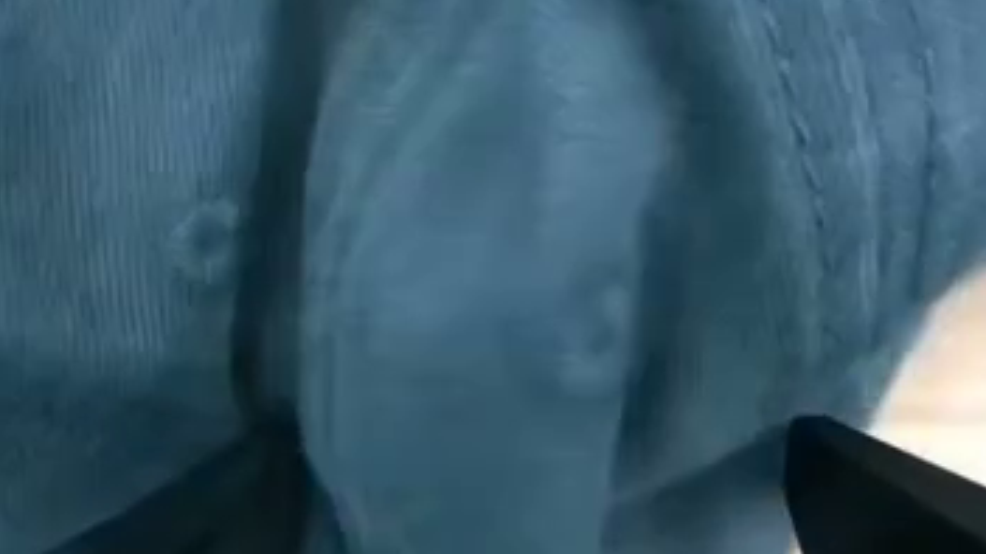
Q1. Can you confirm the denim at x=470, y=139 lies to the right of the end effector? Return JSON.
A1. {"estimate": false}

